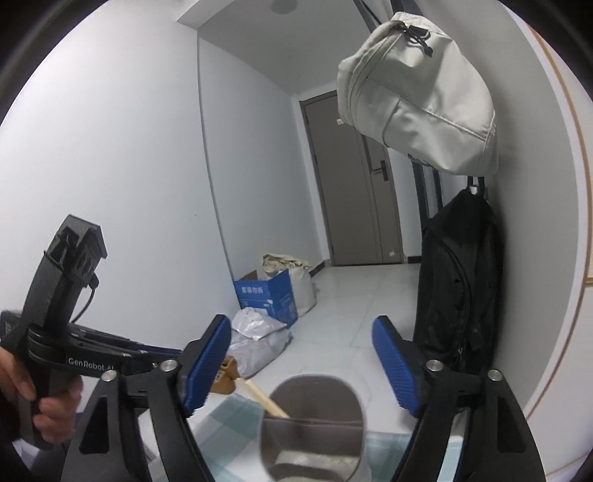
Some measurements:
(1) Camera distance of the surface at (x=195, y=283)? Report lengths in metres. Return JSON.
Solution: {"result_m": 1.169}
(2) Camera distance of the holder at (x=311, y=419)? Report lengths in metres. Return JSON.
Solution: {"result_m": 0.187}
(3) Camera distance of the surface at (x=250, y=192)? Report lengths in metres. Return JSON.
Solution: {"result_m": 1.620}
